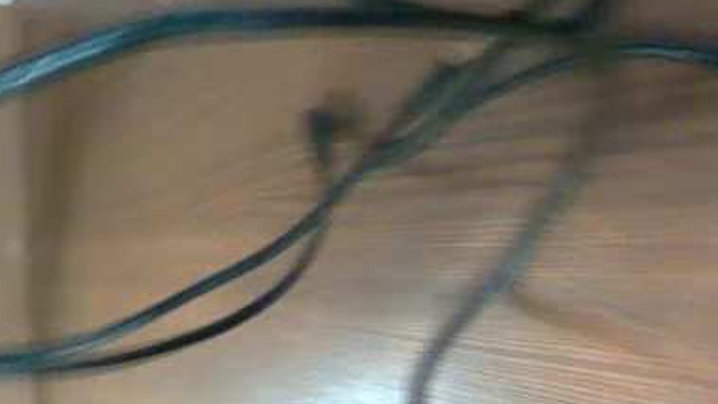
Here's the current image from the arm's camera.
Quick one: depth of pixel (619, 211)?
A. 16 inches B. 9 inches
B.
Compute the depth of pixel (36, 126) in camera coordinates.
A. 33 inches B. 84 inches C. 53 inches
A.
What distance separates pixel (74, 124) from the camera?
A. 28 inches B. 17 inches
A.
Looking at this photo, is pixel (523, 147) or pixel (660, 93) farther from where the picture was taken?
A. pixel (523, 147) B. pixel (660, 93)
A.
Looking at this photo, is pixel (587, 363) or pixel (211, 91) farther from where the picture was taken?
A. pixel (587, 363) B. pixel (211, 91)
B.
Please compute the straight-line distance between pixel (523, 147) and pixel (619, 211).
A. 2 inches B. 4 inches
A.
